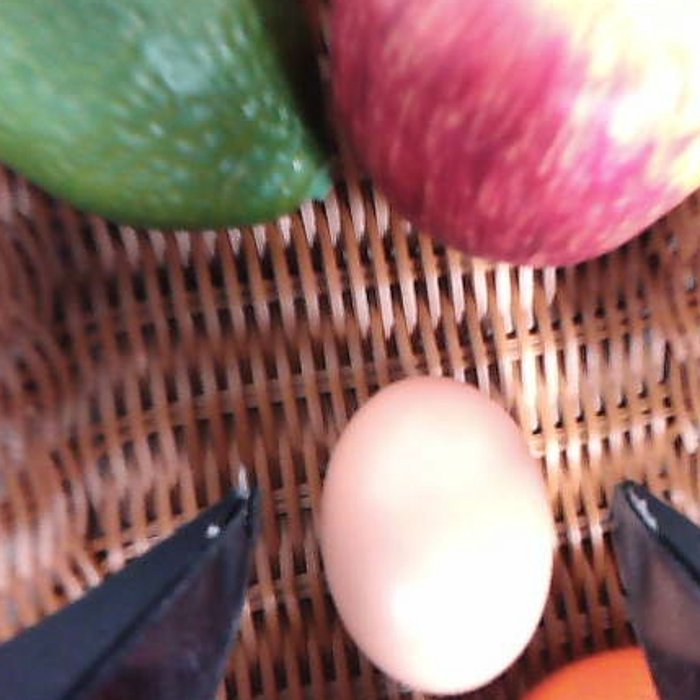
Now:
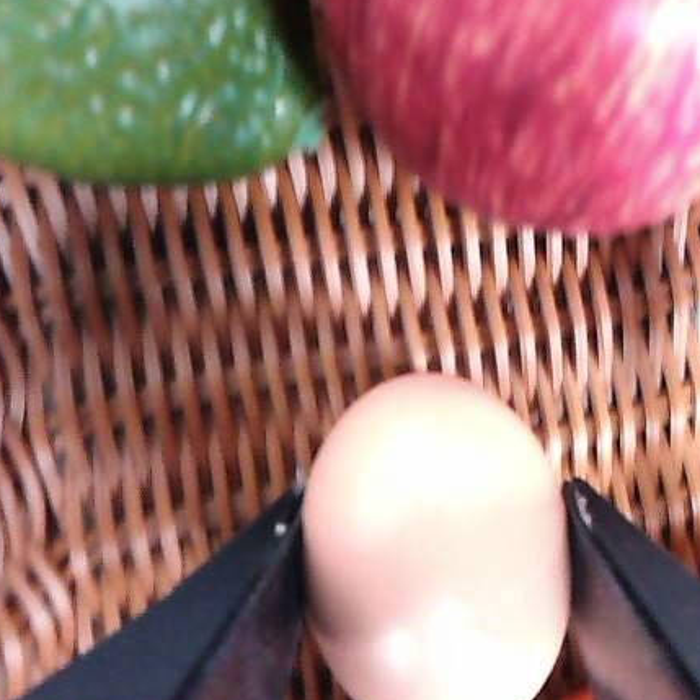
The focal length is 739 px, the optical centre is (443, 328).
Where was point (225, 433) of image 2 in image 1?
[244, 441]
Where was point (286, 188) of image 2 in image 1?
[298, 231]
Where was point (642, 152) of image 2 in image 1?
[576, 199]
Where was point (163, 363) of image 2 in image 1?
[192, 380]
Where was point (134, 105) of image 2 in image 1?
[187, 166]
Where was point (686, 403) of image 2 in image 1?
[643, 414]
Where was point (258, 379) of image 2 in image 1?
[273, 393]
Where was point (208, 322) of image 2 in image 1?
[230, 345]
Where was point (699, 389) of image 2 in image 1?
[654, 401]
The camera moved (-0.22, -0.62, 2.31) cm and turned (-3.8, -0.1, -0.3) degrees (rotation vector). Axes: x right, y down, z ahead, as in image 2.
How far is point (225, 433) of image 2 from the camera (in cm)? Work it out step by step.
Match in image 1: (244, 441)
Lens distortion: small
With the camera's turn undone = (244, 441) rotated by (3.8, 0.1, 0.3) degrees = (246, 390)
Parallax in y = 390 - 433 = -43 px
Pixels from centre = 390 - 328 = 62 px
Depth = (focal length * move down - pixels from centre * move ahead) / parallax = (739 * (-0.62) - 62 * 2.31) / (-43) = (-458.18 - 143.22) / (-43) = -601.4 / (-43) = 14.0 cm
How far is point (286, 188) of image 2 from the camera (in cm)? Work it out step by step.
Match in image 1: (298, 231)
Lens distortion: small
With the camera's turn undone = (298, 231) rotated by (3.8, 0.1, 0.3) degrees = (298, 180)
Parallax in x = 298 - 286 = 12 px
Pixels from centre = 298 - 443 = -145 px
Depth = (focal length * move right - pixels from centre * move ahead) / parallax = (739 * (-0.22) - (-145) * 2.31) / 12 = (-162.58 - (-334.95)) / 12 = 172.37 / 12 = 14.4 cm
